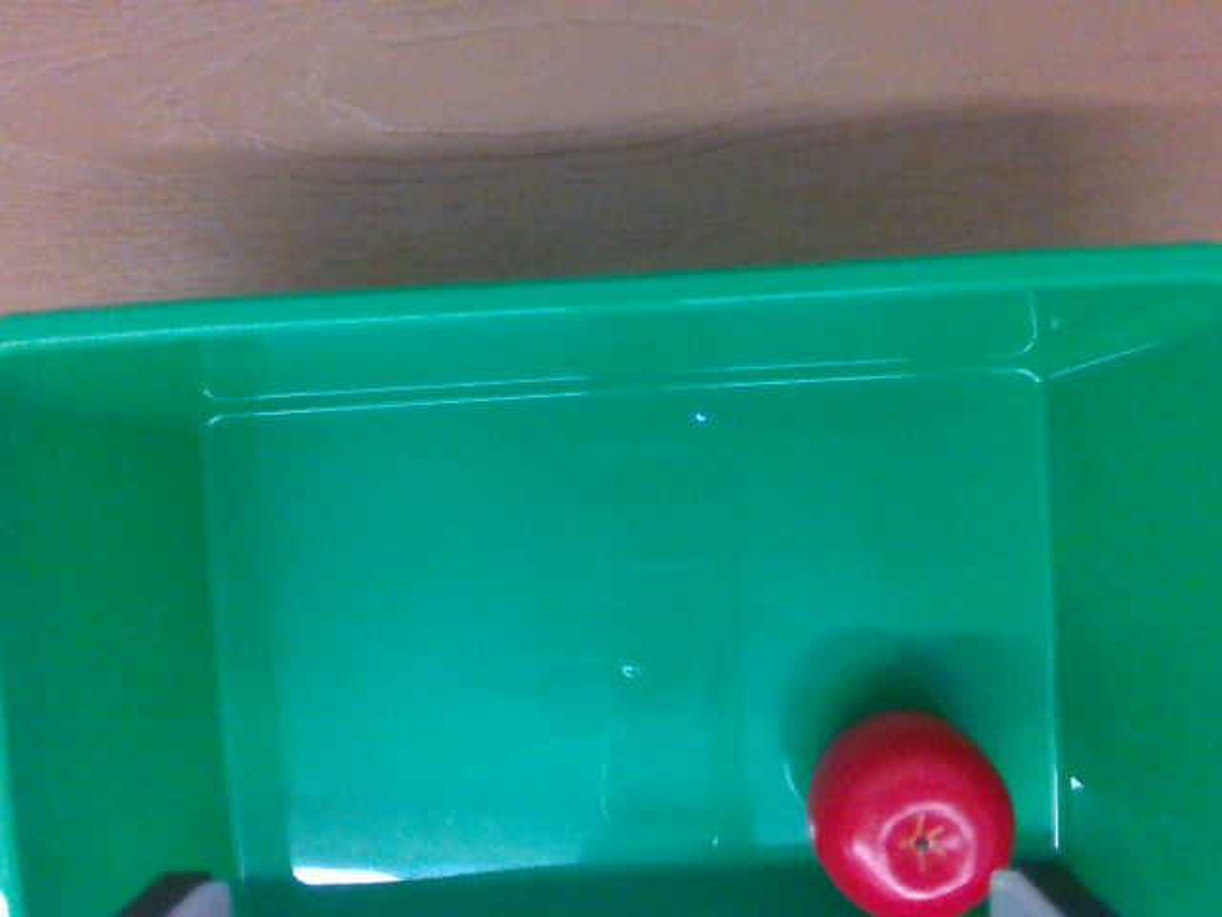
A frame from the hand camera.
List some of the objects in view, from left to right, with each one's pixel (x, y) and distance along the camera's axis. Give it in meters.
- green plastic bin: [518, 598], 0.480 m
- red tomato: [909, 816], 0.415 m

